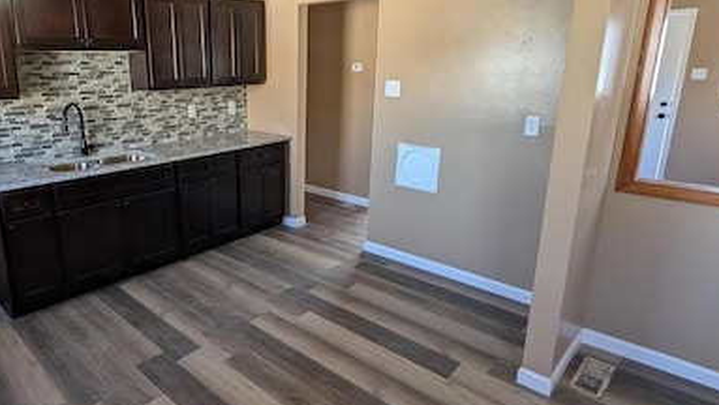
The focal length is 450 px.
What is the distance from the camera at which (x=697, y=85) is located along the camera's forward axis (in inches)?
116

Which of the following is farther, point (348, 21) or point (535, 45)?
point (348, 21)

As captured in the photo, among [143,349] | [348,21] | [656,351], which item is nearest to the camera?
[143,349]

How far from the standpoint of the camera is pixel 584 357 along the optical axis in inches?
113

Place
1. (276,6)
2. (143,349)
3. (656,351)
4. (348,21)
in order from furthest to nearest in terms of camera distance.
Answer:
(348,21) → (276,6) → (656,351) → (143,349)

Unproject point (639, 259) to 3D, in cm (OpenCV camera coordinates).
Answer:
(141, 28, 278)

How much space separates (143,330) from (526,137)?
2634mm

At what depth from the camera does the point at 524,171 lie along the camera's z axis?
3151mm

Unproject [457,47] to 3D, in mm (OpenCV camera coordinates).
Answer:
(602, -1043, 3135)

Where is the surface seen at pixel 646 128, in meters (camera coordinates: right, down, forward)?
(1.41, -0.40, 2.65)

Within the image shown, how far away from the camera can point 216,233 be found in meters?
3.65

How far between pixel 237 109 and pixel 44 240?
2205 millimetres

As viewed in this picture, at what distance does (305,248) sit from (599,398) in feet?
7.10

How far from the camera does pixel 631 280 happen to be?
2830 millimetres

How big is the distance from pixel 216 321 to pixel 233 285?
1.49 feet

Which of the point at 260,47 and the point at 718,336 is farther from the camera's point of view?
the point at 260,47

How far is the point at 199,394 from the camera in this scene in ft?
6.98

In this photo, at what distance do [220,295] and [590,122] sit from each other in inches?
90.8

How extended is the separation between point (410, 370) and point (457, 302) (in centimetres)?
85

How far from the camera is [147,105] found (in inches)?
134

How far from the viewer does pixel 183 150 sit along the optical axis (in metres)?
3.36

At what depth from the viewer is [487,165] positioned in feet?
10.7

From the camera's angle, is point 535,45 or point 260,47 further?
point 260,47
